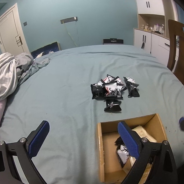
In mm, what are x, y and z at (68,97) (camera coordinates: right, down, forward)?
(-93, 22, 337)

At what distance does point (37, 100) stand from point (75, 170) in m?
0.318

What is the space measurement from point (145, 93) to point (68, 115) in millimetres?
323

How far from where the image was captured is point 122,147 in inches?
6.67

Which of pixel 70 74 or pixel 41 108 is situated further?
pixel 70 74

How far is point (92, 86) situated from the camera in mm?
319

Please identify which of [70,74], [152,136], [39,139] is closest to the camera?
[39,139]

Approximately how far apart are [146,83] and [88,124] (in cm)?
34.4

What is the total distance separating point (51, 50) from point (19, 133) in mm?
1734

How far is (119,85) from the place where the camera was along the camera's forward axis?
1.065ft

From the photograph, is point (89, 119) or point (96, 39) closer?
point (89, 119)

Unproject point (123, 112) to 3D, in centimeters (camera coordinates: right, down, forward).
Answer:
(10.9, 6.7, 27.6)

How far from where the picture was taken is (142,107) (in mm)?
280

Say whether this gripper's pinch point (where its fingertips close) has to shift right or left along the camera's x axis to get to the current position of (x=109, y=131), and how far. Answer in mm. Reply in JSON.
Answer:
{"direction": "right", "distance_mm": 61}

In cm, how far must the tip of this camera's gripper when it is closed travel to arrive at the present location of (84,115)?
15.0

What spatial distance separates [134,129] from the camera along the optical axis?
211 mm

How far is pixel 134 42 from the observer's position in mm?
1592

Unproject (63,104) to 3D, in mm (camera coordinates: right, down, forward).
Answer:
(-107, 47, 312)

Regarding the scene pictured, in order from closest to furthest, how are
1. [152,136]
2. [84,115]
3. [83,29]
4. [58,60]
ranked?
[152,136], [84,115], [58,60], [83,29]

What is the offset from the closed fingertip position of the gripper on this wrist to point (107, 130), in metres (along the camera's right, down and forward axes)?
(0.055, 0.058, 0.085)

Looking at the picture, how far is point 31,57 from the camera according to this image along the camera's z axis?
23.77 inches

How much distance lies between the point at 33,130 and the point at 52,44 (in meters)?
1.745

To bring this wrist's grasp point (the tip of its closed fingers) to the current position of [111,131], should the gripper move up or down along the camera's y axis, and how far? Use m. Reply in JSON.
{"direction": "down", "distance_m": 0.066}

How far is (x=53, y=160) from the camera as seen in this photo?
0.545 feet

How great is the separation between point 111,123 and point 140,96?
0.678ft

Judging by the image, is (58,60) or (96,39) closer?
(58,60)

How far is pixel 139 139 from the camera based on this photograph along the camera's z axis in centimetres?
6.9
